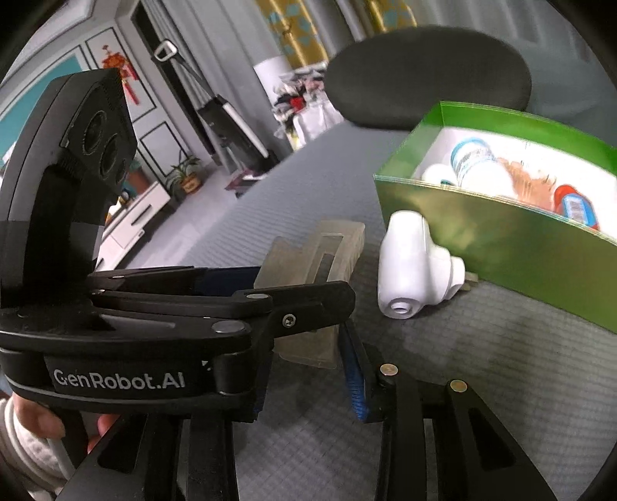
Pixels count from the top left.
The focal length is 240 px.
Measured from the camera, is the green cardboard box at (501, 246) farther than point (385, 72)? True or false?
False
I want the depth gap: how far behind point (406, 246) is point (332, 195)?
Subtracting the depth of point (406, 246) from that of point (332, 195) gives 5.6 in.
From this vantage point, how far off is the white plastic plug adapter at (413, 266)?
The distance from the camera to the white plastic plug adapter at (413, 266) is 4.9 in.
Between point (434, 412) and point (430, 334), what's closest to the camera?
Of point (434, 412) and point (430, 334), the one in front from the camera's view is point (434, 412).
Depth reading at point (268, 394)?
The distance from the camera to point (268, 394) is 5.6 in.
